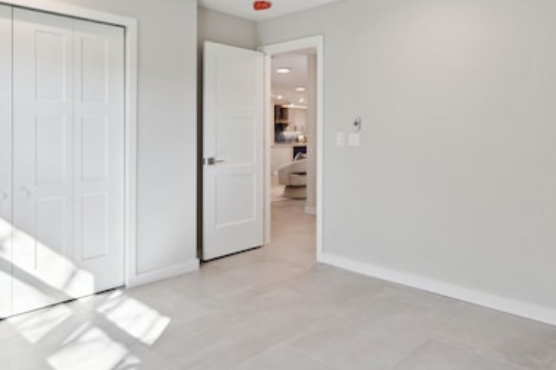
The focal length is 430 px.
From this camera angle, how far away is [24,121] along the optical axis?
2.89 metres

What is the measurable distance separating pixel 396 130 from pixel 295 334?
1828 millimetres

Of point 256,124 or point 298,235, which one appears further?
point 298,235

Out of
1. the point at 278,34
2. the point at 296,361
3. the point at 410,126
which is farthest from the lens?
the point at 278,34

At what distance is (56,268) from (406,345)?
2438mm

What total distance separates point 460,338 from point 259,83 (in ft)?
9.79

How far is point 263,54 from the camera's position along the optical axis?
4507 millimetres

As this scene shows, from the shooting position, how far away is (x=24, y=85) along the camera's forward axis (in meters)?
2.86

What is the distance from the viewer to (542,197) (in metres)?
2.88

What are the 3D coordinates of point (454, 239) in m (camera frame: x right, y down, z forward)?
(1.35, 0.40, 3.34)

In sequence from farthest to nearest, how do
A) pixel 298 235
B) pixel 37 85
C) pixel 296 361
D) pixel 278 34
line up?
pixel 298 235, pixel 278 34, pixel 37 85, pixel 296 361

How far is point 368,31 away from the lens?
3655 mm

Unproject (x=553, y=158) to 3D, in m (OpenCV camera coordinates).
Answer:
(1.82, -0.19, 2.81)

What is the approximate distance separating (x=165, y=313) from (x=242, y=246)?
5.06ft

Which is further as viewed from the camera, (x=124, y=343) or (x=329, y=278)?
(x=329, y=278)

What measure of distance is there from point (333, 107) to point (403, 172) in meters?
0.92

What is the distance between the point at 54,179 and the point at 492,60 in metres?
3.27

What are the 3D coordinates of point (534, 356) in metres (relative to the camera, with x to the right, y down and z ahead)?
(1.44, 0.94, 2.52)

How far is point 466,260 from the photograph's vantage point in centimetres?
330

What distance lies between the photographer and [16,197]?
9.61 ft

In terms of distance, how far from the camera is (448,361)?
2.47 meters

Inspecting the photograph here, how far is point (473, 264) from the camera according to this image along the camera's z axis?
3.26 meters

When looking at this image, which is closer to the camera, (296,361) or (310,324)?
(296,361)
